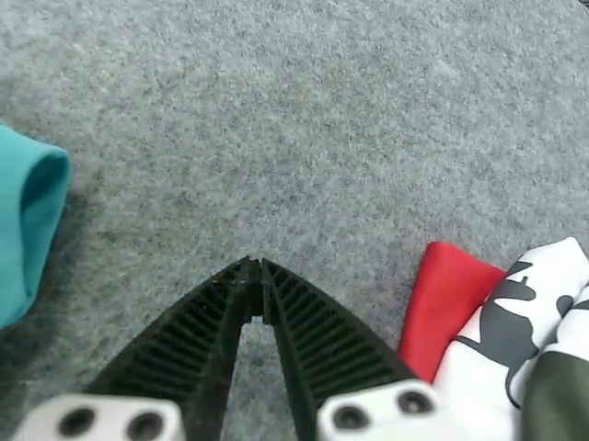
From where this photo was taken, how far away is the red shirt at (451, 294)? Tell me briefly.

Relative to the camera, the red shirt at (451, 294) sits at a depth of 0.174m.

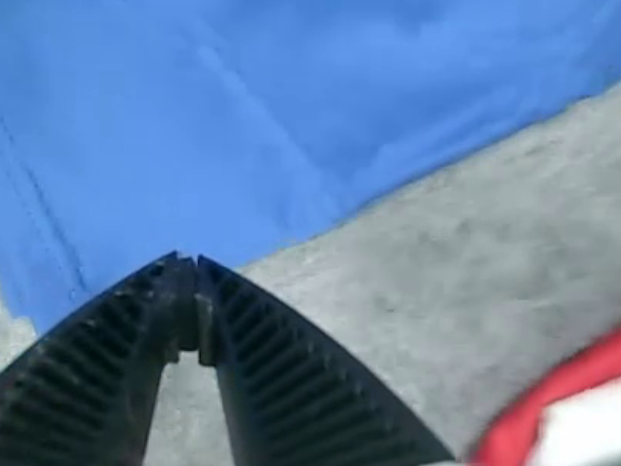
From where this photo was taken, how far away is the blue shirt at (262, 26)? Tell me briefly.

Relative to the camera, the blue shirt at (262, 26) sits at a depth of 0.198m.

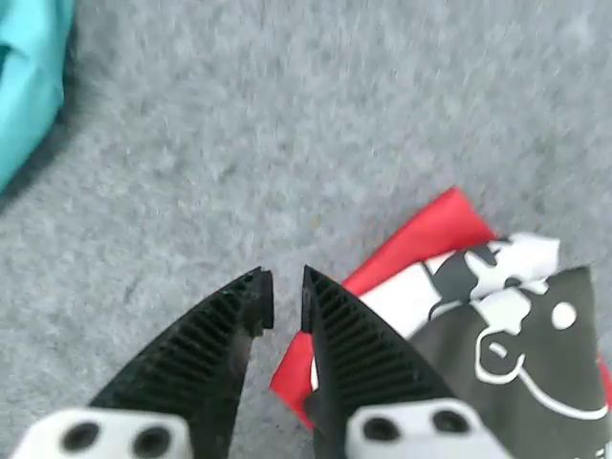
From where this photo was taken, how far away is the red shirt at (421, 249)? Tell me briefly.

Relative to the camera, the red shirt at (421, 249) sits at a depth of 0.224m.

